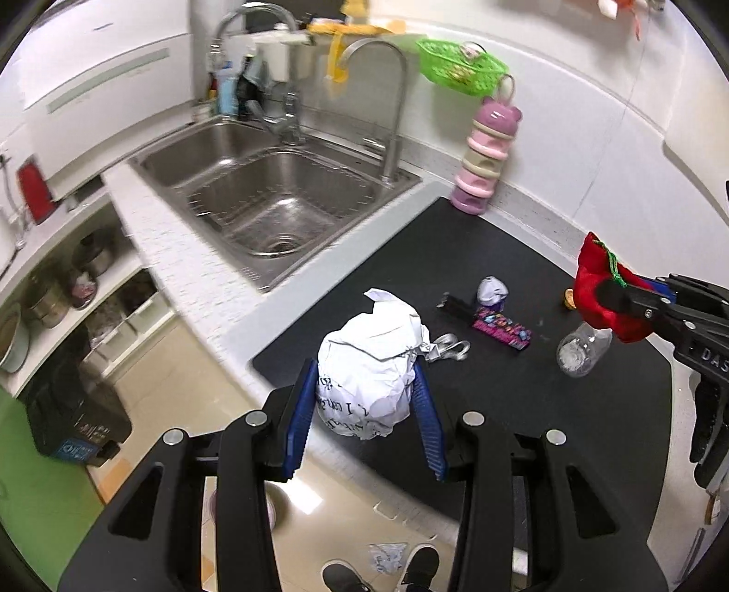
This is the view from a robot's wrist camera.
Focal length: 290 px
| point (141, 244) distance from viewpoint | 36.3 cm |
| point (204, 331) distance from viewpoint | 29.0 cm |
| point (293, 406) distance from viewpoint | 8.4 cm |
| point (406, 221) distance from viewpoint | 45.1 cm |
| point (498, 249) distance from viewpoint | 43.8 cm |
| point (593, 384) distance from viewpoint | 29.4 cm |
